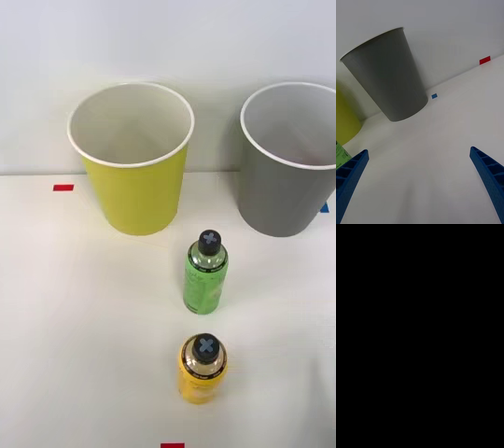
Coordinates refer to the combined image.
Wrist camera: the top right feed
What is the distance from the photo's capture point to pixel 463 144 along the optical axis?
0.231 meters

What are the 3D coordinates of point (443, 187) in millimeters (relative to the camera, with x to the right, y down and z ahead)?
(32, 100, 181)

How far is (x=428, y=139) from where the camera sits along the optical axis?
28.5cm

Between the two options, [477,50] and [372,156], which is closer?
[372,156]

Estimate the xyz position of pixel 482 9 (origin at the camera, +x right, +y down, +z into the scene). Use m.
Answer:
(0.218, -0.356, 0.472)

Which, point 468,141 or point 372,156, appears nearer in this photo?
point 468,141

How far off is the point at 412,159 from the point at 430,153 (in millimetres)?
35

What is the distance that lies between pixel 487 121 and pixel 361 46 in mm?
318

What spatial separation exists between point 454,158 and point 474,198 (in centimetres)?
6.6

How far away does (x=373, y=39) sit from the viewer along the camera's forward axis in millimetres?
315

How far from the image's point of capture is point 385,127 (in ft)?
1.426

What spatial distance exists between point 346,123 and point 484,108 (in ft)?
1.438

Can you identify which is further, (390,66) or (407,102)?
(407,102)

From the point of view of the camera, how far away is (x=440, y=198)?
17.0 centimetres

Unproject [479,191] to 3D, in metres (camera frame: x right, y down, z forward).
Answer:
(0.070, 0.092, 0.157)

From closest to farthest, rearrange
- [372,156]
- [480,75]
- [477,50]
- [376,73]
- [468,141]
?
[468,141], [372,156], [376,73], [480,75], [477,50]

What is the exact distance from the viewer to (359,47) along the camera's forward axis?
318mm

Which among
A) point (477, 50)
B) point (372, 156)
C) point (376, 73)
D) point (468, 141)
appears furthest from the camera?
point (477, 50)

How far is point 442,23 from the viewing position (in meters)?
0.482

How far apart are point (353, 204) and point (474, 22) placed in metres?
0.623

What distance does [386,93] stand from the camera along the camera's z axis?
386 mm

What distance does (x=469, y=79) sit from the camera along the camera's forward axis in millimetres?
469

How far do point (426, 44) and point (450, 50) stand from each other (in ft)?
0.303
